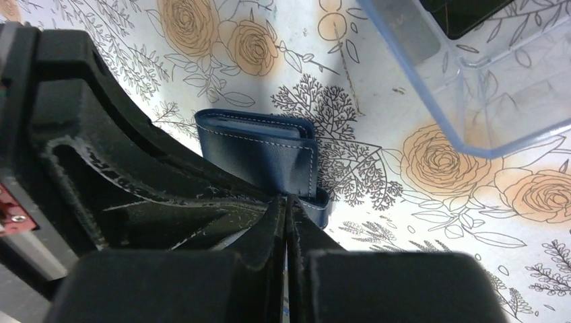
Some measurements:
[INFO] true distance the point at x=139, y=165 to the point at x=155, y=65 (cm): 11.4
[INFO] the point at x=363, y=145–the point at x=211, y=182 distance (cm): 7.5
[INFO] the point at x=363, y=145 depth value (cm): 14.5
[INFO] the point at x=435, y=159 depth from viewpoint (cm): 13.3
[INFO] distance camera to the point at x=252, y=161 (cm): 14.6
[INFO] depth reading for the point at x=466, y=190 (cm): 13.3
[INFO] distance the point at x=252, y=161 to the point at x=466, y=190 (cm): 10.2
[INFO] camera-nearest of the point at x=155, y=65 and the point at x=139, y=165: point at x=139, y=165
